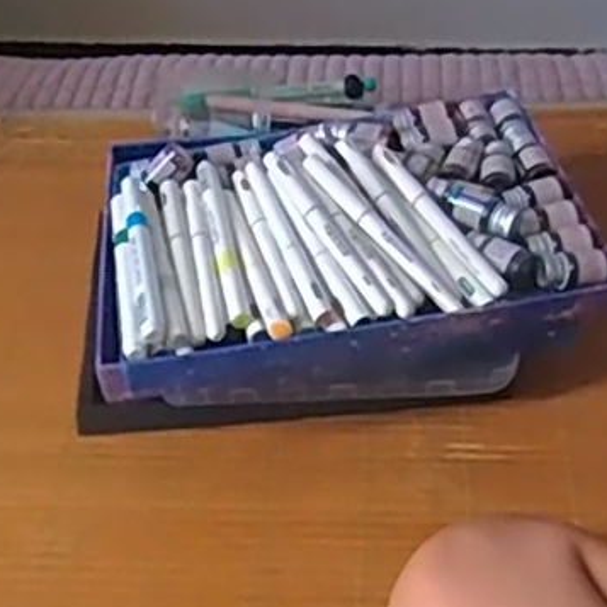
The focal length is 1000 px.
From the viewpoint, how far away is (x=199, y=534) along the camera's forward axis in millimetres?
565

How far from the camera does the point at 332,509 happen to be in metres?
0.570

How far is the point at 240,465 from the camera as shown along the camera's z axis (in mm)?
593

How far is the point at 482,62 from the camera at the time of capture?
84.0 cm

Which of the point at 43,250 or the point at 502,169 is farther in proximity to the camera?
the point at 43,250

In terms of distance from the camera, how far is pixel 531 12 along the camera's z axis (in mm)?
1409

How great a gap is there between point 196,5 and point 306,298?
1179mm

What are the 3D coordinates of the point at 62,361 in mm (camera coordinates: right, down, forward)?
(-155, 37, 652)

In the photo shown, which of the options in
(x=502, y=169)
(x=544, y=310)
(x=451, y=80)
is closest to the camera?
(x=544, y=310)

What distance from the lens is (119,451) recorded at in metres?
0.603

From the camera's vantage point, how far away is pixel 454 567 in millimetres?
457

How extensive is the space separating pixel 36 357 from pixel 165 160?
0.509ft

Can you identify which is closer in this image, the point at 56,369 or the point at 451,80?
the point at 56,369

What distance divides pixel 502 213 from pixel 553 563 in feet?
0.662

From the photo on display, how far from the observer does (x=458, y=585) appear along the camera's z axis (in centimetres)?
45.1

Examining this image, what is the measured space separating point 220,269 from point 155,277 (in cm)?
3.6

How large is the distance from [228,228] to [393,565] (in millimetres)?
211

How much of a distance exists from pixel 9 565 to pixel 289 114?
1.186 feet

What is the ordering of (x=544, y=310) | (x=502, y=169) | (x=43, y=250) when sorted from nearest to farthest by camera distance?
1. (x=544, y=310)
2. (x=502, y=169)
3. (x=43, y=250)

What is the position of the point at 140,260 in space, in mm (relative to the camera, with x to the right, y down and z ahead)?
(-91, -24, 561)

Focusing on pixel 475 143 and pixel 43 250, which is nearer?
pixel 475 143

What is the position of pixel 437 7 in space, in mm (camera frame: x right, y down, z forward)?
(202, -444, 1469)

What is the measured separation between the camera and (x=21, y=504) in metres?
0.583
